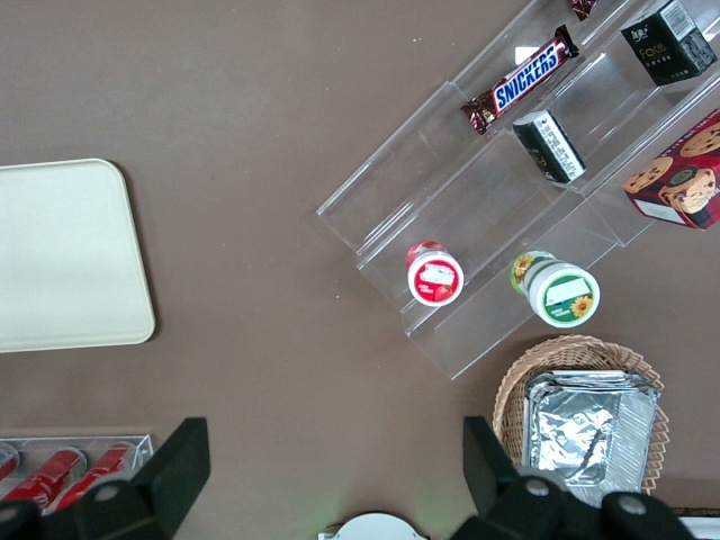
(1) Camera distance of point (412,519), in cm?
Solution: 71.8
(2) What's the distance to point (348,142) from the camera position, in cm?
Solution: 56.7
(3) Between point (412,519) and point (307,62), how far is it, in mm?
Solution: 691
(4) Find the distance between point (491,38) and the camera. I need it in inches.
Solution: 20.9
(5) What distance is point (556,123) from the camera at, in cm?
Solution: 41.6
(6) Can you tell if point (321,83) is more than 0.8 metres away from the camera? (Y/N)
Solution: N
